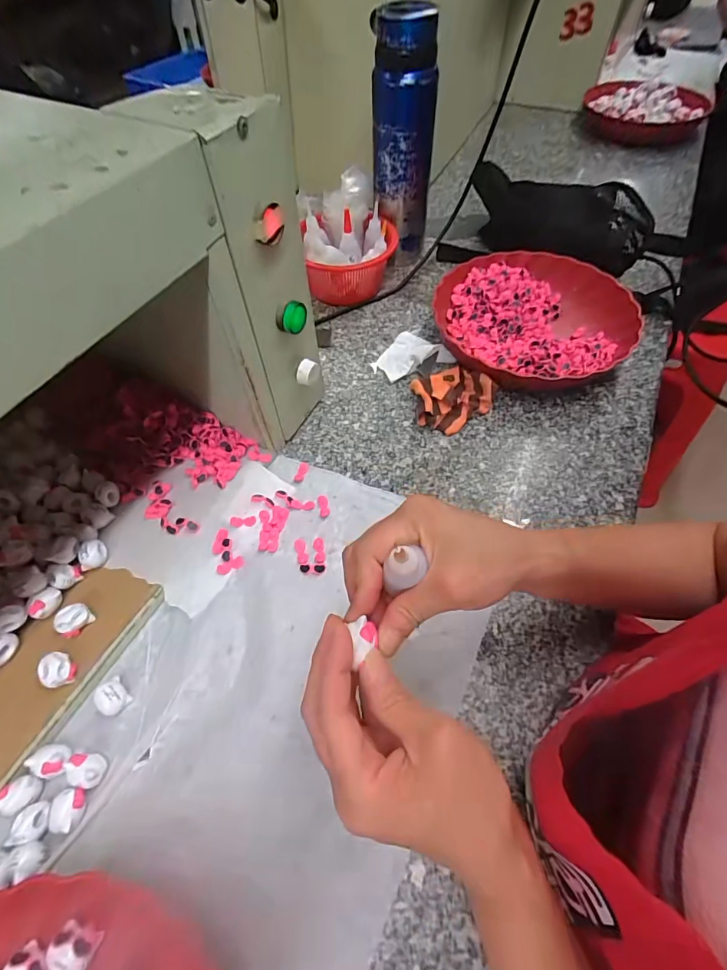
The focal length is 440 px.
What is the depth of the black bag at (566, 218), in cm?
64.0
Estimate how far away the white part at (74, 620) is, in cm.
36.3
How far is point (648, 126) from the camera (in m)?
0.889
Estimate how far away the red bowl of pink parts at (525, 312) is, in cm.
56.1
